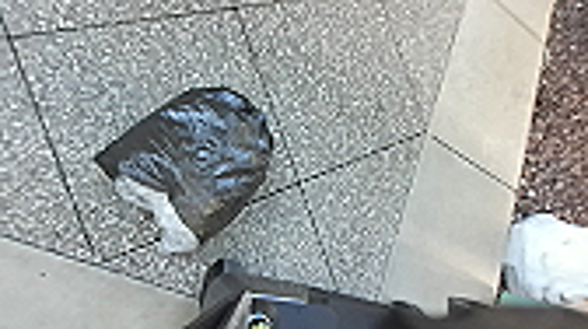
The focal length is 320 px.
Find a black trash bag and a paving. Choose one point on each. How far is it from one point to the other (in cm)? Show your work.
Black trash bag: pixel (183, 162), depth ~ 67.3 cm
Paving: pixel (358, 71), depth ~ 114.4 cm
Offset in the image plane ~ 57.3 cm
Depth offset = 114.4 - 67.3 = 47.1 cm
Distance = sqrt(offset in the image plane**2 + depth offset**2) = sqrt(57.3**2 + 47.1**2) = 74.2 cm
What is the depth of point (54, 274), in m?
0.698
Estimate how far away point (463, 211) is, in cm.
128.2
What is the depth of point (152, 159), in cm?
66.0
